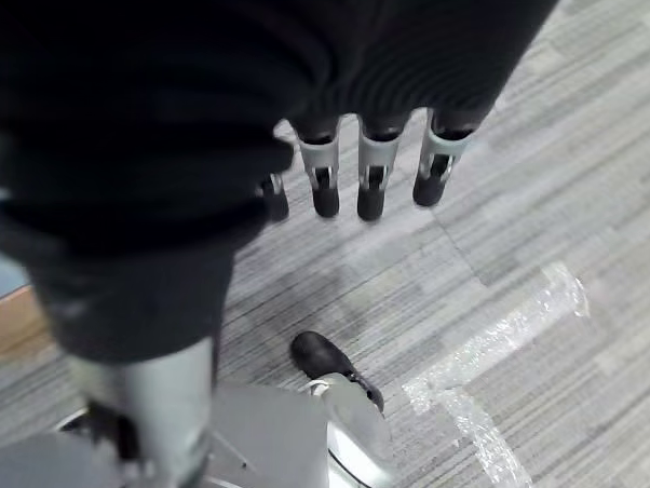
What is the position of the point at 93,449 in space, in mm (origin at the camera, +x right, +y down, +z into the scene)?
(-95, 85, 133)

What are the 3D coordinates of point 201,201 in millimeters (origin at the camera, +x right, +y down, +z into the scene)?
(-22, -8, 62)

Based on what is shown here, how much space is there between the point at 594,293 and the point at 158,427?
0.678 m

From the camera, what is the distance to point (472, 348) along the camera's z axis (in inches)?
21.64

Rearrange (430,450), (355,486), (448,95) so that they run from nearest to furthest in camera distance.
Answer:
(448,95)
(355,486)
(430,450)

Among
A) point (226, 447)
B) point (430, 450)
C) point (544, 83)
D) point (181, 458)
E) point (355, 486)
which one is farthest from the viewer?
point (544, 83)

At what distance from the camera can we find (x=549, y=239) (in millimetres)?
588

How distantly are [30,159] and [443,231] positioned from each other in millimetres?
599

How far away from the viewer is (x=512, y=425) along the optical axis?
0.521m

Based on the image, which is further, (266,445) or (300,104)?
(266,445)

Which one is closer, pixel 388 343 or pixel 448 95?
pixel 448 95

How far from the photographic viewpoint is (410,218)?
60.3cm

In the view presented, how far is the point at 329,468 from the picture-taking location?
0.850ft

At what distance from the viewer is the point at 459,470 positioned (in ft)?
1.678

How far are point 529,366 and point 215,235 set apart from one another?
24.43 inches

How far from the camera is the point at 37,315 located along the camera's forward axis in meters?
0.495

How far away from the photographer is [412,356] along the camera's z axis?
1.802ft

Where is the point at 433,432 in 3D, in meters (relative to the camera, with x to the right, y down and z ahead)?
(0.171, 0.298, 0.525)

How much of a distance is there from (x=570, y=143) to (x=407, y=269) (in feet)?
1.219

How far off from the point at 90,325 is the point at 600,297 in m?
0.708

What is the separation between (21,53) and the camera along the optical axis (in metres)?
0.050

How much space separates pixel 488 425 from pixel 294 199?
0.489 metres
